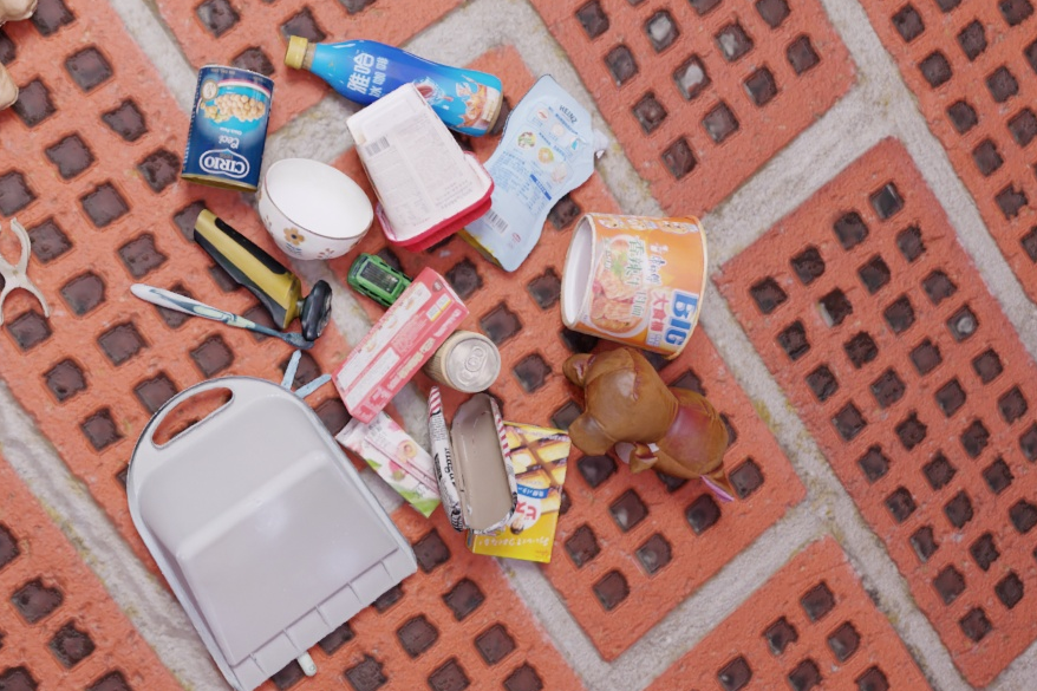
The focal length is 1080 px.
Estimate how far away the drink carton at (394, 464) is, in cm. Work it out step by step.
Opposite edges: (347, 423), (439, 503)
Physical span across the view ≈ 12.5 cm
Span in the image = √((439 - 347)² + (503 - 423)²) = 122 px
Distance = focal length · physical span / span in the image = 1080 · 12.5 / 122 = 110.7 cm
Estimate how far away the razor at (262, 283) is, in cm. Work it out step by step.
Opposite edges: (194, 235), (329, 318)
Physical span across the view ≈ 15.6 cm
Span in the image = √((329 - 194)² + (318 - 235)²) = 158 px
Distance = focal length · physical span / span in the image = 1080 · 15.6 / 158 = 106.6 cm
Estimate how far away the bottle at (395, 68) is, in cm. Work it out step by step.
Opposite edges: (287, 49), (501, 111)
Physical span across the view ≈ 22.3 cm
Span in the image = √((501 - 287)² + (111 - 49)²) = 223 px
Distance = focal length · physical span / span in the image = 1080 · 22.3 / 223 = 108.0 cm
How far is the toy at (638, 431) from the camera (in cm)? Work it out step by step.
Opposite edges: (565, 360), (734, 498)
Physical span across the view ≈ 22.7 cm
Span in the image = √((734 - 565)² + (498 - 360)²) = 218 px
Distance = focal length · physical span / span in the image = 1080 · 22.7 / 218 = 112.5 cm
